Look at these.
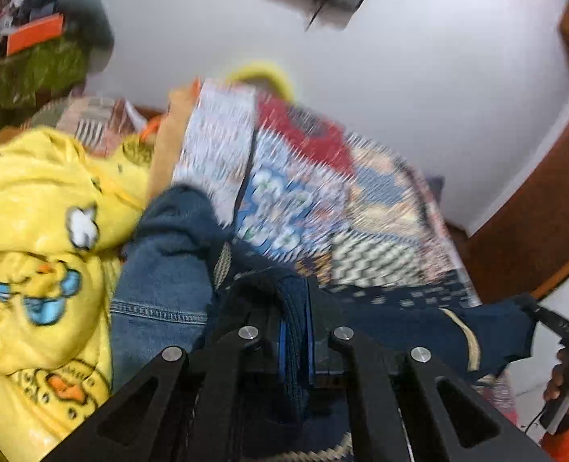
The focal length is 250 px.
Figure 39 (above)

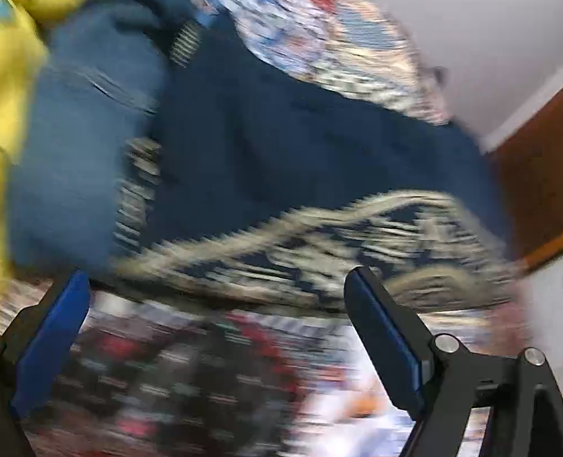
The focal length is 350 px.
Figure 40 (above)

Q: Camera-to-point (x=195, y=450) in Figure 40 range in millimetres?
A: 154 millimetres
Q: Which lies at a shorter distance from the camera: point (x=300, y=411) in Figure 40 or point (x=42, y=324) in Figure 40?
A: point (x=42, y=324) in Figure 40
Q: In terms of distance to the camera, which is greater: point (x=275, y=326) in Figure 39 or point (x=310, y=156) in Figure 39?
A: point (x=310, y=156) in Figure 39
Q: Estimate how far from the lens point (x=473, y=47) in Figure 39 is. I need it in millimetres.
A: 732 millimetres
